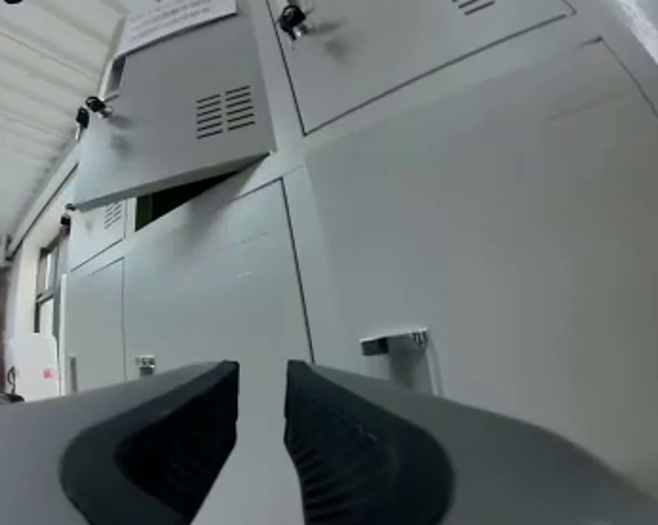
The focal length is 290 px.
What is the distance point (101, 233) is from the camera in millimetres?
410

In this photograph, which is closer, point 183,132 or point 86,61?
point 183,132

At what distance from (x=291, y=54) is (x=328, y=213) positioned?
19.7 centimetres

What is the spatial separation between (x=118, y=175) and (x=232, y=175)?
0.455ft

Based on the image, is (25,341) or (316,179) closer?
(316,179)

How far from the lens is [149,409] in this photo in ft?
0.202

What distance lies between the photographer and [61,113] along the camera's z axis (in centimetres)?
137.3

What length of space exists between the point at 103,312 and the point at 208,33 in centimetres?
46.6

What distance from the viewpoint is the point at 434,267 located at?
19.4cm

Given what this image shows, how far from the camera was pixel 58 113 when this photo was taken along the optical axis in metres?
1.353

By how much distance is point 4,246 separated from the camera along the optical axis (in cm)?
260.5

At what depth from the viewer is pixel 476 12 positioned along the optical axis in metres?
0.188

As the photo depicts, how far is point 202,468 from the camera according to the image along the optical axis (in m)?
0.084

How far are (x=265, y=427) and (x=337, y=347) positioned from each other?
0.099 meters

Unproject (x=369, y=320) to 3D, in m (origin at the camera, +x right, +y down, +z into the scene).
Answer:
(0.029, 0.041, 0.208)

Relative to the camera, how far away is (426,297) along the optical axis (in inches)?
7.65

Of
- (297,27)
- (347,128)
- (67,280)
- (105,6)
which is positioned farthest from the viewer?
(105,6)

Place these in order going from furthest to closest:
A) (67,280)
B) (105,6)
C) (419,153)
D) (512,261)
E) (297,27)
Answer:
(105,6) > (67,280) > (297,27) > (419,153) > (512,261)

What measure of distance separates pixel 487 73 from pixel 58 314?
3534mm

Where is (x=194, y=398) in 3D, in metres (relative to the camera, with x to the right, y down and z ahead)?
(-0.039, 0.043, 0.079)

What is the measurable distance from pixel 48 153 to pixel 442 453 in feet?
10.128

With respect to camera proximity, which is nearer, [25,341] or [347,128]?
[347,128]

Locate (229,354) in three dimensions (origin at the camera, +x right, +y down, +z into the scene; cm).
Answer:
(-9.0, 8.8, 25.4)
